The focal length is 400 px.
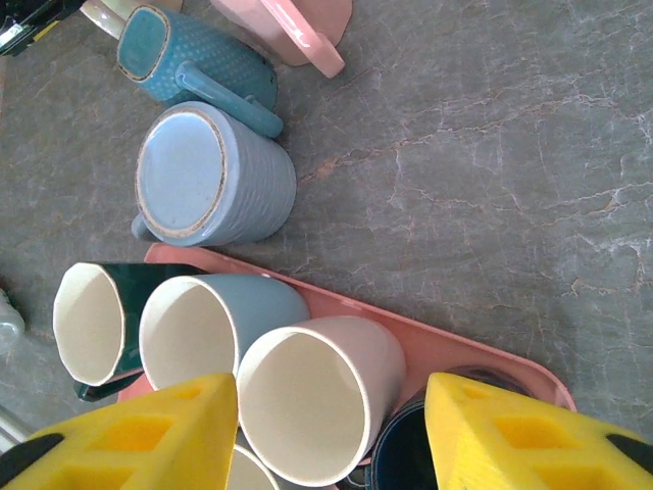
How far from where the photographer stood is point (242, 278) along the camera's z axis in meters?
0.271

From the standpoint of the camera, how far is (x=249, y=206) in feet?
0.909

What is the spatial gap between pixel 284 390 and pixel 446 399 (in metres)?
0.176

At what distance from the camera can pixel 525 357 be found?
251 mm

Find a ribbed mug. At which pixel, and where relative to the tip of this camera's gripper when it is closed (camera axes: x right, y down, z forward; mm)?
[205, 184], offset (-85, -74, 175)

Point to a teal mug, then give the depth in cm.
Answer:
(195, 61), 27.5 cm

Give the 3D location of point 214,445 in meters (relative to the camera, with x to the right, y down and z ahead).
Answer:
(-0.022, 0.039, 0.076)

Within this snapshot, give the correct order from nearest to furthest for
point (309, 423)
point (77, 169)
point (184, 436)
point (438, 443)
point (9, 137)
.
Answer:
1. point (184, 436)
2. point (438, 443)
3. point (309, 423)
4. point (77, 169)
5. point (9, 137)

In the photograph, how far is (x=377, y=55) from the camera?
304 mm

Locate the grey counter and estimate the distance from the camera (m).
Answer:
(490,153), 0.265 m

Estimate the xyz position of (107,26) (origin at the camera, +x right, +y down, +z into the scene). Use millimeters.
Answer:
(-181, -175, 320)

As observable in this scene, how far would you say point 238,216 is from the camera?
0.274 m

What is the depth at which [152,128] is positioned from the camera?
11.48 inches

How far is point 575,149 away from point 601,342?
11.7cm

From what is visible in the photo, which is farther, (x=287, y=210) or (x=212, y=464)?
(x=287, y=210)

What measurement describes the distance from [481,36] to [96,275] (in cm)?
31.3

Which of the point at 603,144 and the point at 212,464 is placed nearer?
the point at 212,464

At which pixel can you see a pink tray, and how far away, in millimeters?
[449,352], 268 millimeters

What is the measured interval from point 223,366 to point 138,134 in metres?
0.294

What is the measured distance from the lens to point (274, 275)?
1.076 ft

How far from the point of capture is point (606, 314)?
0.763 feet
